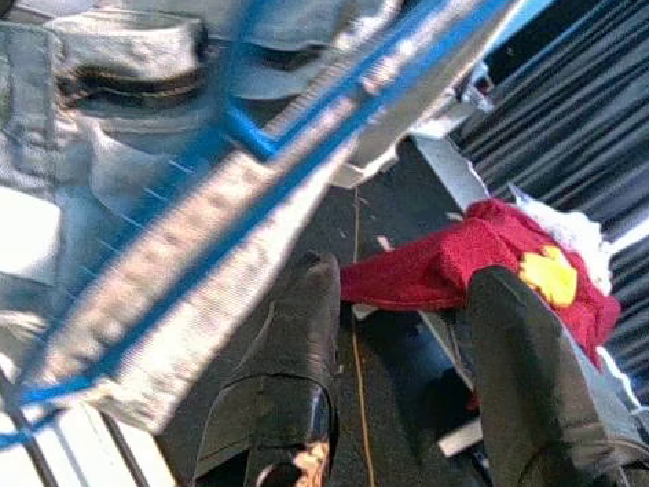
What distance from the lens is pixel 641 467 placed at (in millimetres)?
62

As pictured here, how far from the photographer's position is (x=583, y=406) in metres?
0.068

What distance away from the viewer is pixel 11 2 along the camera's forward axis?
434 mm

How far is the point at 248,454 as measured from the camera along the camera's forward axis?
0.067m

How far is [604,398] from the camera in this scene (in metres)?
0.070

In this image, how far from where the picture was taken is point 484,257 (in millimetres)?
1306
